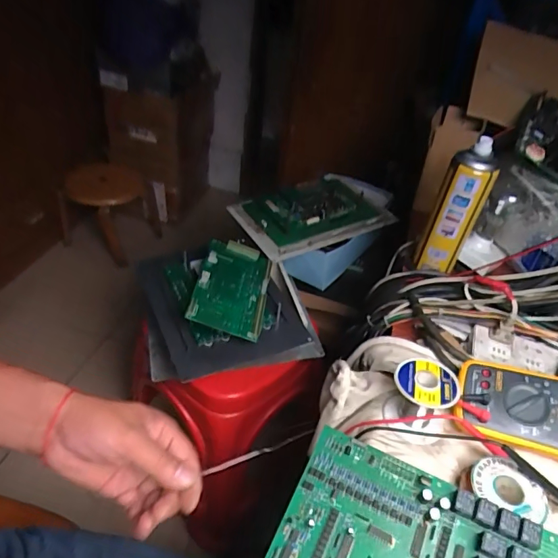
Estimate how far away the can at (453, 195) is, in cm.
67.9
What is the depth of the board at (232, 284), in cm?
76.9
